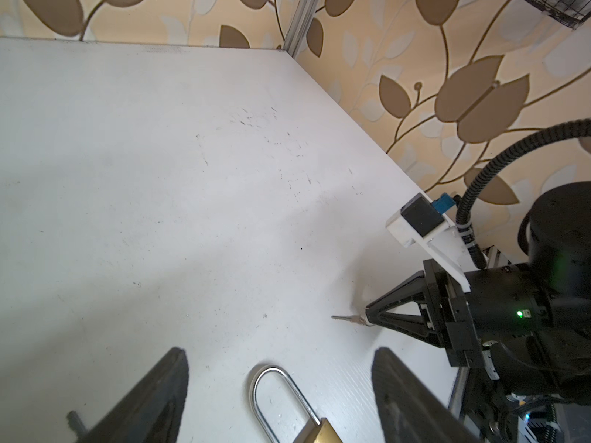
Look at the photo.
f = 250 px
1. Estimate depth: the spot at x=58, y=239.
~22.0 centimeters
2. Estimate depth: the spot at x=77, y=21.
~37.3 centimeters
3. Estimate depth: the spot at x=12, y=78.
~28.3 centimeters
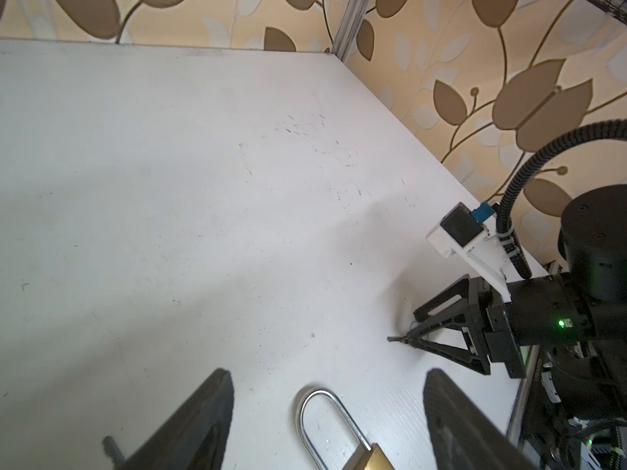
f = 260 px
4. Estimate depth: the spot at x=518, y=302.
~22.8 centimeters
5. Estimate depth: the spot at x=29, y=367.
~19.5 centimeters
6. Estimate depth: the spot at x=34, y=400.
~18.7 centimeters
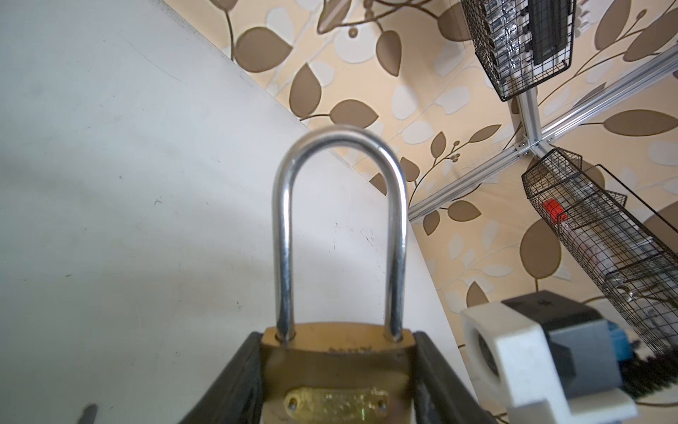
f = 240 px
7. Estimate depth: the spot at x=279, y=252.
~8.3 centimeters
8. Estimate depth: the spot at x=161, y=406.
~14.1 centimeters
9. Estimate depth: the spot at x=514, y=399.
~9.2 centimeters
